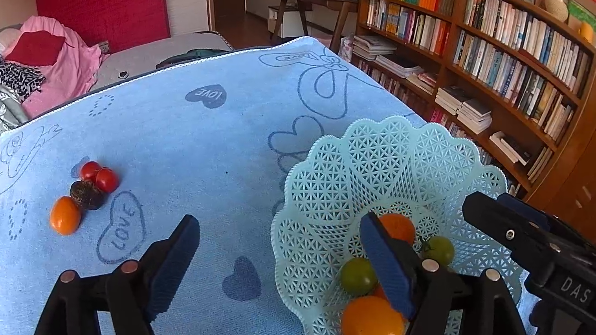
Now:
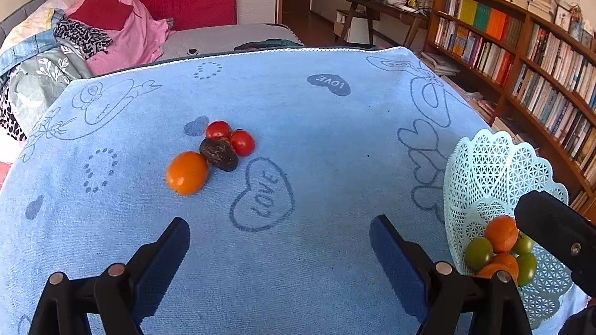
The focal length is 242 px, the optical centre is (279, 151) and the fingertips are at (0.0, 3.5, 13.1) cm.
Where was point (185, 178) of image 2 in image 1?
[62, 220]
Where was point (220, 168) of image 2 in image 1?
[86, 208]
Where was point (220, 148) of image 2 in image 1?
[80, 191]
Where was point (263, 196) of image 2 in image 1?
[121, 230]
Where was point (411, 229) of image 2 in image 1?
[265, 253]
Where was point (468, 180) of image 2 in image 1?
[349, 184]
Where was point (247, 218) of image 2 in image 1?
[108, 251]
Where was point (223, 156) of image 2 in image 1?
[83, 198]
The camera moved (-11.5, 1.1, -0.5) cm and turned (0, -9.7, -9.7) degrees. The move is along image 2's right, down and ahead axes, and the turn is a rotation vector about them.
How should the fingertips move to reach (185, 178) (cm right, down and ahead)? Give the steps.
Same point in image 1: (62, 220)
Lens distortion: too large to triangulate
Depth ≈ 19.7 cm
Right of the camera ≈ -8.1 cm
Down from the camera ≈ 2.3 cm
Offset = (right, down, depth) − fingertips = (-8.1, 2.3, 19.7) − (0.0, 3.5, 13.1) = (-8.1, -1.2, 6.6) cm
Between the fingers? no
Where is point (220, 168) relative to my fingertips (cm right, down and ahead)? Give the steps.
Same point in image 1: (86, 208)
Lens distortion: too large to triangulate
Depth ≈ 21.7 cm
Right of the camera ≈ -5.5 cm
Down from the camera ≈ 1.5 cm
Offset = (right, down, depth) − fingertips = (-5.5, 1.5, 21.7) − (0.0, 3.5, 13.1) = (-5.5, -2.0, 8.6) cm
Between the fingers? no
